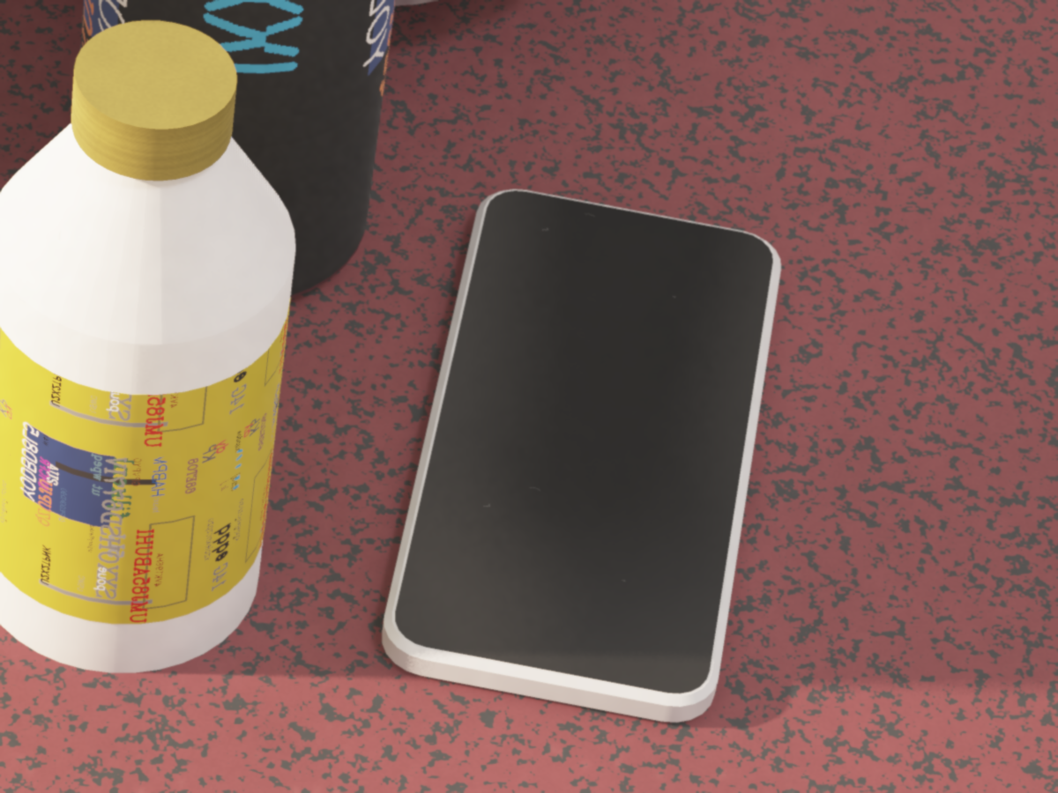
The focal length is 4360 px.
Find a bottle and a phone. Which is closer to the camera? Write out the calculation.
Bottle: pixel (138, 361), depth ≈ 81.8 cm
Phone: pixel (587, 458), depth ≈ 92.8 cm
Depths: 81.8 < 92.8
Closer to the camera: bottle
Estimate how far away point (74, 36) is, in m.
1.015
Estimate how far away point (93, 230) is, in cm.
81.1
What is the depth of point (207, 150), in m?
0.805
